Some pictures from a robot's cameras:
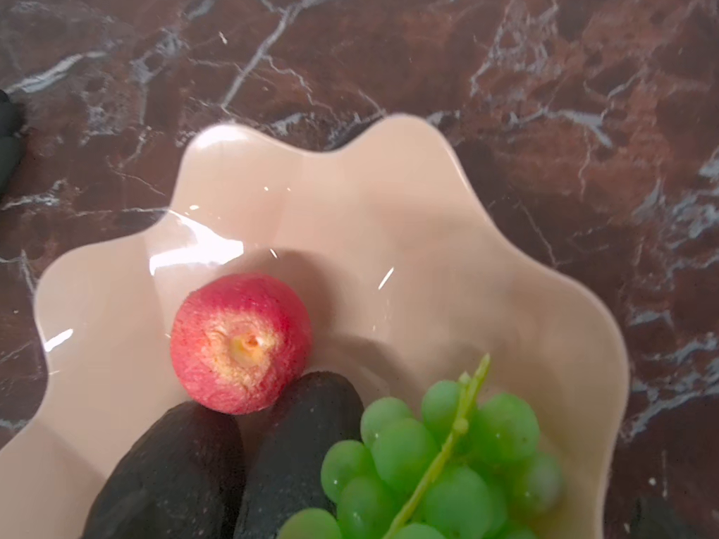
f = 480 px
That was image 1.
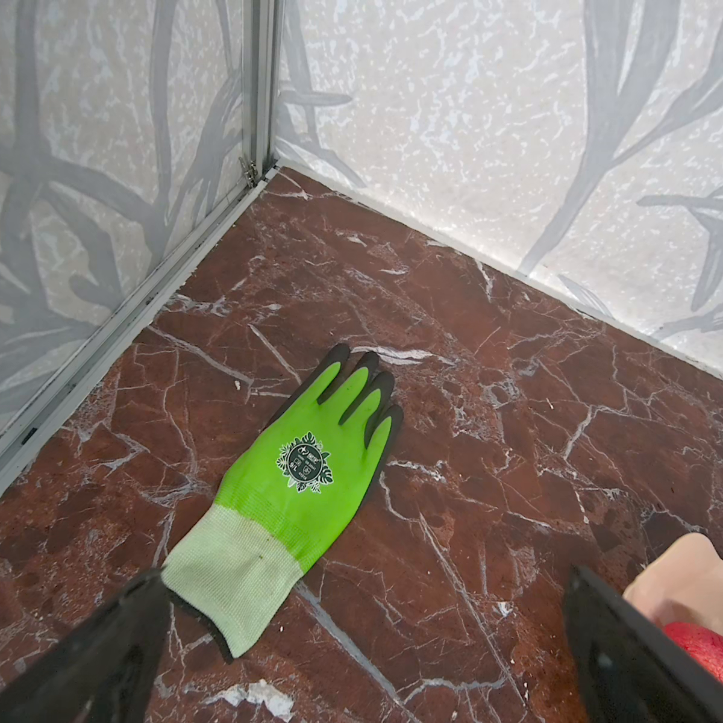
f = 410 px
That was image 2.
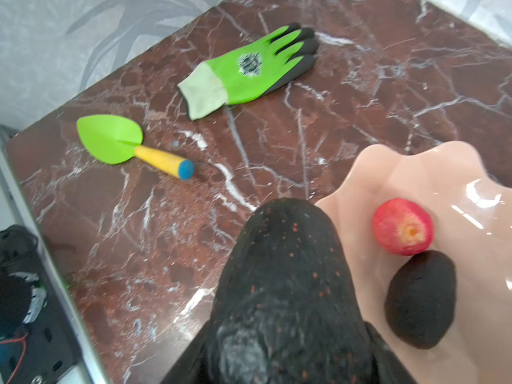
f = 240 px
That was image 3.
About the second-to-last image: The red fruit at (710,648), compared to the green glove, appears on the right side in the image.
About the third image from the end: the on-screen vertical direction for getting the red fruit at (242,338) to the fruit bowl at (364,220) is up
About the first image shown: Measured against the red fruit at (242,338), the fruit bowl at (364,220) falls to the right in the image.
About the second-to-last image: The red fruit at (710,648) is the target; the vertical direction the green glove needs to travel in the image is down.
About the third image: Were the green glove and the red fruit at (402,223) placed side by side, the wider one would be the green glove.
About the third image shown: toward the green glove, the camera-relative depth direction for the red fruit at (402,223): farther
